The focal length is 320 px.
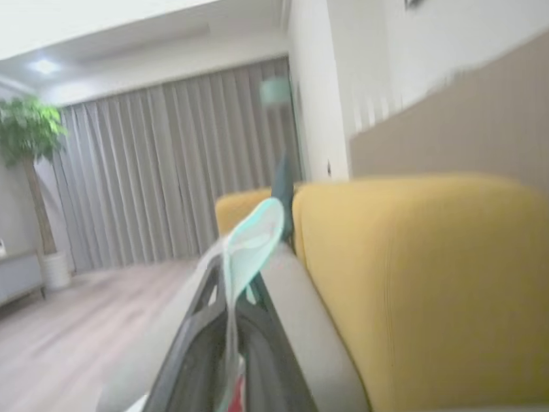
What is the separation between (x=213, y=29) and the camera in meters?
3.497

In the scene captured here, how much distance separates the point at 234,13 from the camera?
3.304m

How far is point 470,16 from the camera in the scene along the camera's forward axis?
1.137 metres

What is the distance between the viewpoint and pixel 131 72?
3629 millimetres

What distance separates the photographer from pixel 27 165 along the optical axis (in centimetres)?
302.1

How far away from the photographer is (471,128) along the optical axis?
0.775m

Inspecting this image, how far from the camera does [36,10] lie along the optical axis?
2.513m

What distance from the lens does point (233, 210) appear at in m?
2.913

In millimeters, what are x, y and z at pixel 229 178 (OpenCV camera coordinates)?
(-541, -327, 3822)

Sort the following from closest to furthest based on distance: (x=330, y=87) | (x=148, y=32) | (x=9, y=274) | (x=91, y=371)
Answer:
(x=91, y=371) → (x=330, y=87) → (x=9, y=274) → (x=148, y=32)

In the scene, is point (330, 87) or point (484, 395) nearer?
point (484, 395)

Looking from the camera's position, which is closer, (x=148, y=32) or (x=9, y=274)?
(x=9, y=274)

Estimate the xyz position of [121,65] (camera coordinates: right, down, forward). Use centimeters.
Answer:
(-174.7, -161.6, 361.7)

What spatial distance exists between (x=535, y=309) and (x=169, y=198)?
12.067 ft

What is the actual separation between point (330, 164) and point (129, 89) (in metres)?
2.682

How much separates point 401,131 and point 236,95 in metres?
2.959

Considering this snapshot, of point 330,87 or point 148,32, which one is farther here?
point 148,32

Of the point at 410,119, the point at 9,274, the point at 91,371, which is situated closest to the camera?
the point at 410,119

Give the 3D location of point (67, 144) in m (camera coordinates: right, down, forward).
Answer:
(-2.513, -0.761, 3.689)

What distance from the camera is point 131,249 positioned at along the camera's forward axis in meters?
3.795

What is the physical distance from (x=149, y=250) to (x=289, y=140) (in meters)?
2.131

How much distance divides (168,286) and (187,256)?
4.056 feet

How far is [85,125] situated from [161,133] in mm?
948
